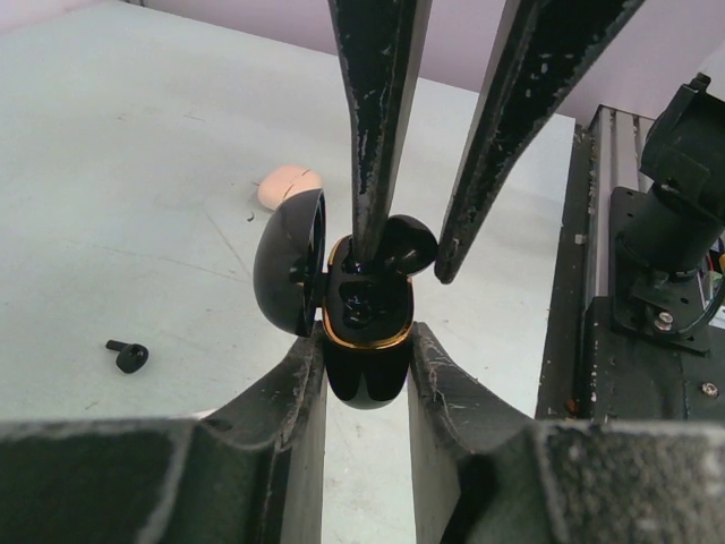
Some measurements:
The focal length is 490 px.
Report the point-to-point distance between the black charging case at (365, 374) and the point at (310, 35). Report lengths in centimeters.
69.7 centimetres.
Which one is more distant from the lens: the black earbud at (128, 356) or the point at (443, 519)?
The black earbud at (128, 356).
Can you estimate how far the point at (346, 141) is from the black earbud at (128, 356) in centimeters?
31.2 centimetres.
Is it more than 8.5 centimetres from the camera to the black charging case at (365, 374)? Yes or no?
Yes.
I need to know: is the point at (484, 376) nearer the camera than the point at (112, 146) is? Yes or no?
Yes.
